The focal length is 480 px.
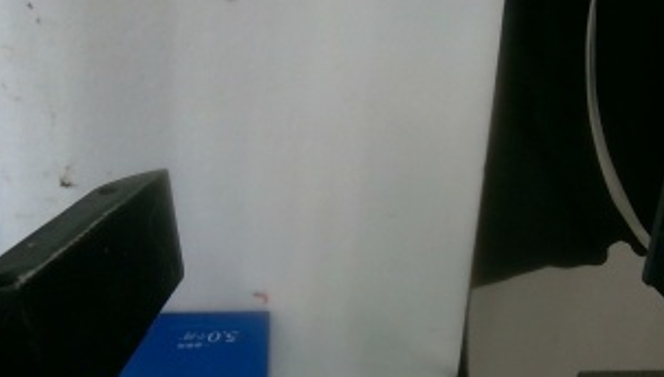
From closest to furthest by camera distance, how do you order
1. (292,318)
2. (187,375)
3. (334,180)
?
(187,375)
(334,180)
(292,318)

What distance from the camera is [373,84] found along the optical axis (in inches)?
11.35

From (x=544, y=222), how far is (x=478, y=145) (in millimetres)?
167

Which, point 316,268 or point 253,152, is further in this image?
point 316,268

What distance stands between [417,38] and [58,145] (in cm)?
21.9

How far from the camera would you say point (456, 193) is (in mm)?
317

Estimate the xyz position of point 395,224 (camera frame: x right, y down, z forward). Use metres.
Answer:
(0.043, 0.024, 0.319)

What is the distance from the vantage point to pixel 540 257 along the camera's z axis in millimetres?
451

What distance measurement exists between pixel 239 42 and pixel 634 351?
4.632 feet

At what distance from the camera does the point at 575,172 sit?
40.7cm

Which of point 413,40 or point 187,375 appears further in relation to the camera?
point 413,40

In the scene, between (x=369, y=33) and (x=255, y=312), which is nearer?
(x=369, y=33)

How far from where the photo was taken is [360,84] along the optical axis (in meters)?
0.29

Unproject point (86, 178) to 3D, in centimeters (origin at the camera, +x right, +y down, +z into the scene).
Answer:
(-14.4, -0.6, 28.9)

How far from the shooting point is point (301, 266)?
0.32 meters

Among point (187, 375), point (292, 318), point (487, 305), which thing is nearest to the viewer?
point (187, 375)

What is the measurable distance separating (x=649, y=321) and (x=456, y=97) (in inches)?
49.99

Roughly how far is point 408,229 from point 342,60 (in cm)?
12.0

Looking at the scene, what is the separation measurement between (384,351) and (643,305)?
1171 millimetres

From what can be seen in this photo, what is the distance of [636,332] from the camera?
1.23m

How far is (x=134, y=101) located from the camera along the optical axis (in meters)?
0.28

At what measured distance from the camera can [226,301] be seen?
32.3 centimetres

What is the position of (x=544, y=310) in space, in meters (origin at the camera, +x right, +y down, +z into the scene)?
(0.536, 0.306, 1.171)
